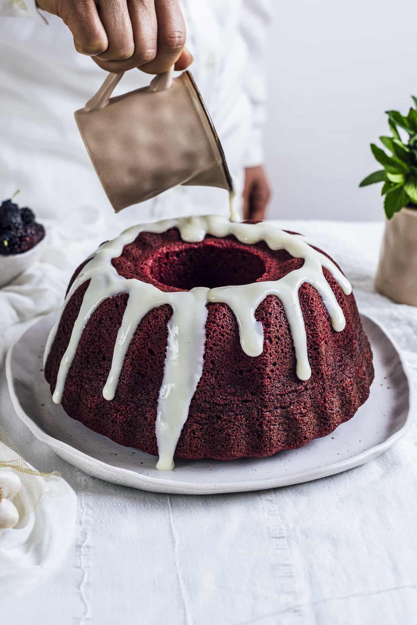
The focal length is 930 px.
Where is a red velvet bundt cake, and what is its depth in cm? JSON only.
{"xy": [210, 340], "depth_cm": 67.6}
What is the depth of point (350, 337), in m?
0.73
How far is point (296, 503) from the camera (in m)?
0.65
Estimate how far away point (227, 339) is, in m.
0.68
